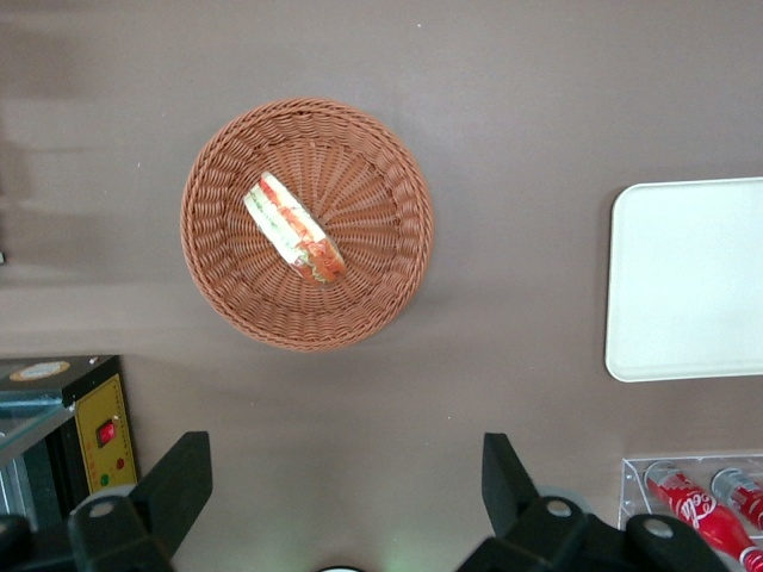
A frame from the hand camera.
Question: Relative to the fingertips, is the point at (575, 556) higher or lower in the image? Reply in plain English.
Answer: The point at (575, 556) is lower in the image.

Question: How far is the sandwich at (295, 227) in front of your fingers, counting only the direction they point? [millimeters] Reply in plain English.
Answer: Along the gripper's pointing direction, the sandwich at (295, 227) lies ahead of the fingertips by 340 mm.

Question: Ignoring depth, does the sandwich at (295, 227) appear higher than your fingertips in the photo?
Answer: Yes.

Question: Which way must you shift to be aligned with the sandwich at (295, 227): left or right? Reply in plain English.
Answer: Relative to the end effector, the sandwich at (295, 227) falls on the left.

